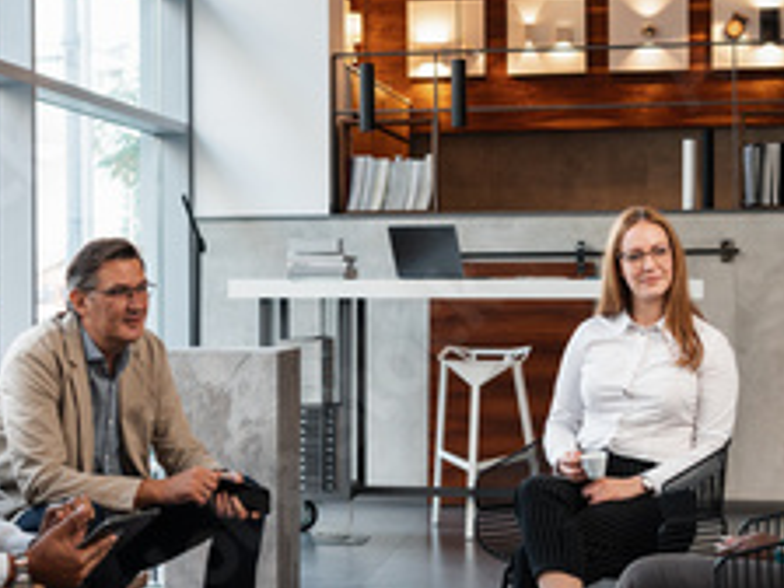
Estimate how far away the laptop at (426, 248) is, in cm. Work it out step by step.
Edges: (391, 252), (462, 253)
Physical size ≈ 31.9 cm
Apparent size = sqrt((462 - 391)^2 + (253 - 252)^2) = 71 px
Focal length ≈ 1740 px
Distance = focal length * physical size / apparent size = 1740 * 31.9 / 71 = 781.8 cm
